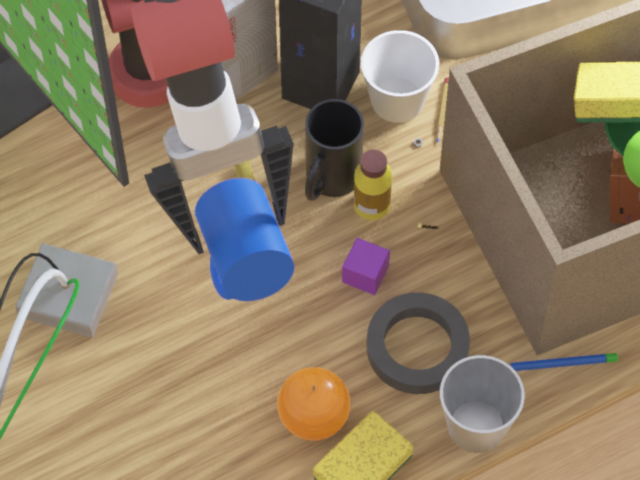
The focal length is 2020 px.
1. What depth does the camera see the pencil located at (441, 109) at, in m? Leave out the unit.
2.40
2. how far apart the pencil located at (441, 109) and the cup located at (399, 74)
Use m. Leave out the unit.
0.07
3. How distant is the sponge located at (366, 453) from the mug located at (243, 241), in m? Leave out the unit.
0.33
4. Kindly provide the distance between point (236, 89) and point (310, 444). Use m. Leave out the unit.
0.45
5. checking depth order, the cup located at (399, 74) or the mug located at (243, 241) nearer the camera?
mug
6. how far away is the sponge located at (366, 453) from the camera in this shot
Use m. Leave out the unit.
2.17
